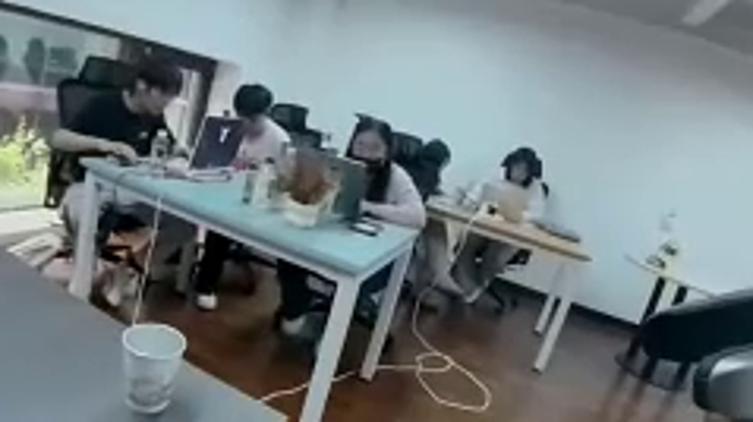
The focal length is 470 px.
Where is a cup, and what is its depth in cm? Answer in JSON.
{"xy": [152, 366], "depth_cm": 51.3}
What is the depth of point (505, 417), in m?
2.162
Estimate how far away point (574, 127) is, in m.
4.134
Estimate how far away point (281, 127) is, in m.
3.034
